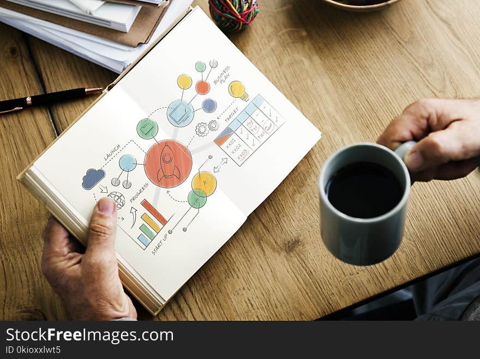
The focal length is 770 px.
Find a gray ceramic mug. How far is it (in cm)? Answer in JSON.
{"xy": [364, 230], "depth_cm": 68.1}
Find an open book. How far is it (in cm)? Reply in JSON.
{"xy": [173, 156], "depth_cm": 85.3}
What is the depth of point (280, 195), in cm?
87.5
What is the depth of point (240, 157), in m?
0.866
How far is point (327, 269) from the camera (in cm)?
84.1
